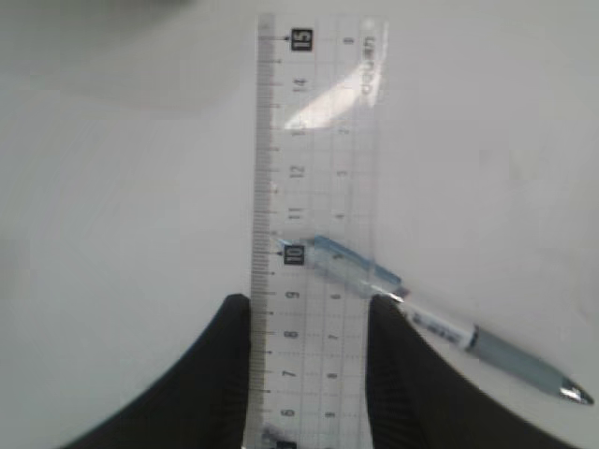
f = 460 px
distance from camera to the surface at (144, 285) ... 212 mm
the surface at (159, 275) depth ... 212 mm
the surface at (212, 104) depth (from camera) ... 218 mm
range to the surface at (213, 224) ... 213 mm
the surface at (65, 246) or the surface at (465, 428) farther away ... the surface at (65, 246)
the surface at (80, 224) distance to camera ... 217 mm
